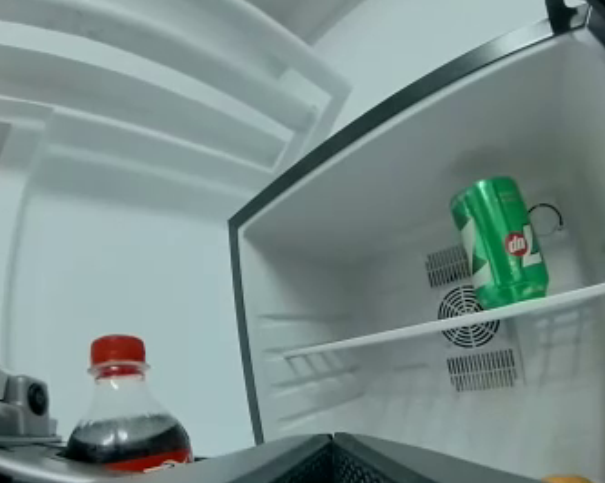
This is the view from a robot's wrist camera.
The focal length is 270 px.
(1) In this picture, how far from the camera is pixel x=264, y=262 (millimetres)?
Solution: ~341 millimetres
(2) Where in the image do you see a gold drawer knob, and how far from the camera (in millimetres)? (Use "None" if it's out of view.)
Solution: None
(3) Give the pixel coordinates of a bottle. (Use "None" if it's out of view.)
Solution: x=120, y=409
